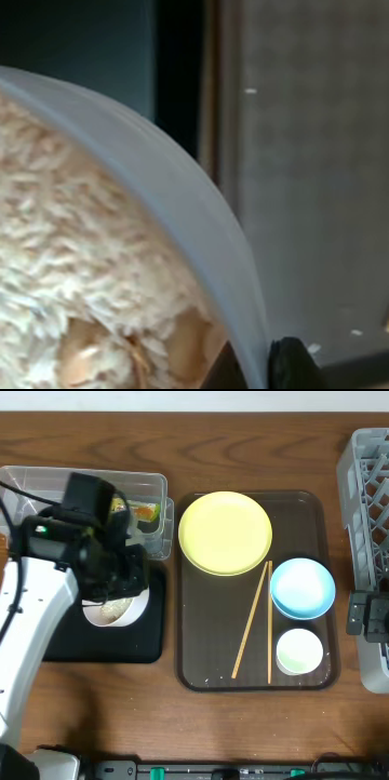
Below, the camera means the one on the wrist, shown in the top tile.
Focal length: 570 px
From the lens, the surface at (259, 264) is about 28cm away.
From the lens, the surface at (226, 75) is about 25cm away.
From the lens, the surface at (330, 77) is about 26cm away.
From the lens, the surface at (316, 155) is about 27cm away.
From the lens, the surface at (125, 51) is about 23cm away.
